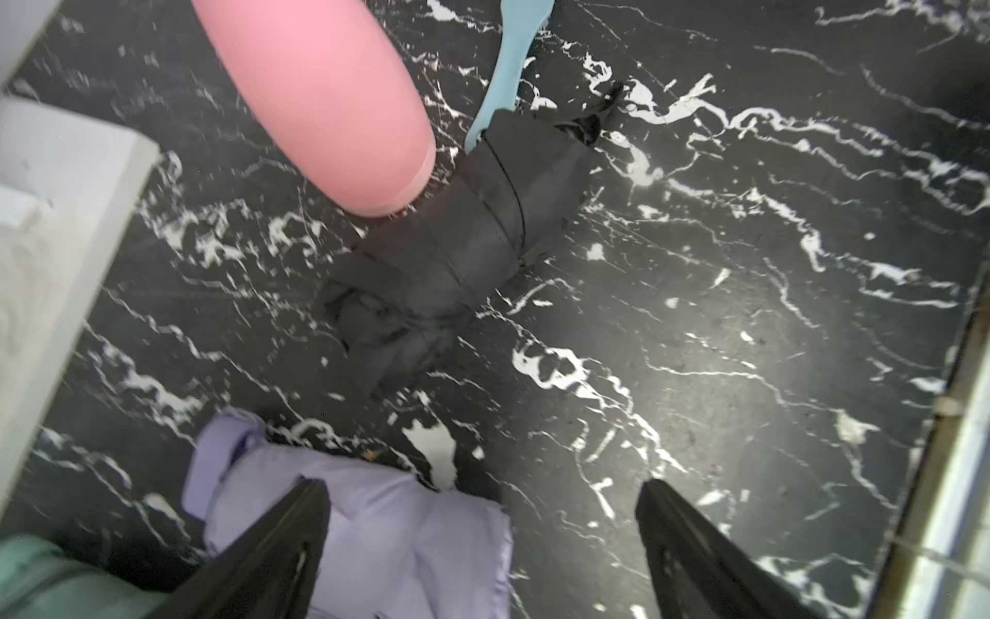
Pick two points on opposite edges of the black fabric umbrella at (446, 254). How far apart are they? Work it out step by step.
Actual size ≈ 21.9 cm
Endpoints: (346, 348), (621, 91)
Size in pixels = √((621 - 346)² + (348 - 91)²) = 376 px
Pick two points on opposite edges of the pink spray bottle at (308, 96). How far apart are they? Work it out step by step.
Actual size ≈ 6.9 cm
Endpoints: (262, 125), (392, 46)
Size in pixels = √((392 - 262)² + (125 - 46)²) = 152 px
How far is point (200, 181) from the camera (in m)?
0.255
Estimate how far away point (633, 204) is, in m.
0.211
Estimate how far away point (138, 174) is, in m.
0.257
